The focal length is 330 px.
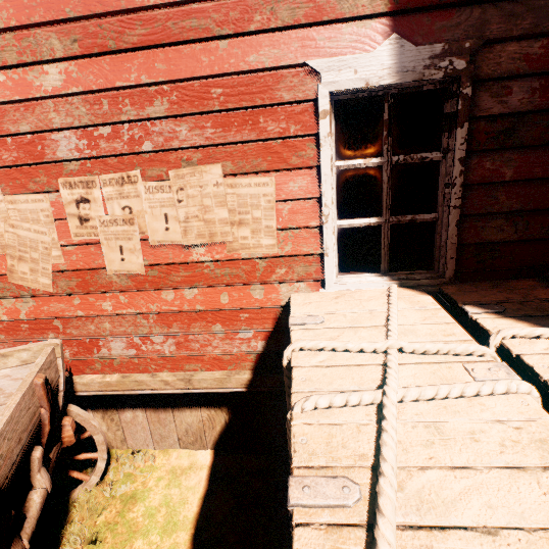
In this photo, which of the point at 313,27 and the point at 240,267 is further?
the point at 240,267

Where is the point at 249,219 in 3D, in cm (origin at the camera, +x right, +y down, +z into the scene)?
(-19, -41, 242)

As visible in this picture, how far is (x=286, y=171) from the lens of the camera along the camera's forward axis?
2.32 metres

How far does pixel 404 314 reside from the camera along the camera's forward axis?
2099 mm

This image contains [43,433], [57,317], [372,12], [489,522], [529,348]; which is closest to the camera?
[489,522]

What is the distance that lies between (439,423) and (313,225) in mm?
1521

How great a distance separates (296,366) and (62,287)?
86.6 inches

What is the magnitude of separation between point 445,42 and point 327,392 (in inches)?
85.9

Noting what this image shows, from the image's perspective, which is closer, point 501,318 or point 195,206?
point 501,318

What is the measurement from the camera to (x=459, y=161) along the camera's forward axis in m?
2.21

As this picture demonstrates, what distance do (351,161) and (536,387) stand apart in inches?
65.1

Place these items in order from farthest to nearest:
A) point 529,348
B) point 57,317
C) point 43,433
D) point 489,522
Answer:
1. point 57,317
2. point 43,433
3. point 529,348
4. point 489,522

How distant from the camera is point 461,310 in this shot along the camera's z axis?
2130mm

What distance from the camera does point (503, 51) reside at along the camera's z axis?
2.03 meters

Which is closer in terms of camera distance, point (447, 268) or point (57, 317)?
point (447, 268)

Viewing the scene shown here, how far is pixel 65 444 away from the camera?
2.51m

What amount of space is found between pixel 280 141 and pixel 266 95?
0.30 meters

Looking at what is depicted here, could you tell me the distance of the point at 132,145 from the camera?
7.50 ft

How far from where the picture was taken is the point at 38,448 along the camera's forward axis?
2.04 m

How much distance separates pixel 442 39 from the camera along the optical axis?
2005mm

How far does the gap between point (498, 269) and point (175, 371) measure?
109 inches

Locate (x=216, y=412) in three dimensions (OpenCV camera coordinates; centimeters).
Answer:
(-58, 135, 324)

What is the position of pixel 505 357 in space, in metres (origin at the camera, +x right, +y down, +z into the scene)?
(1.19, 0.42, 1.75)
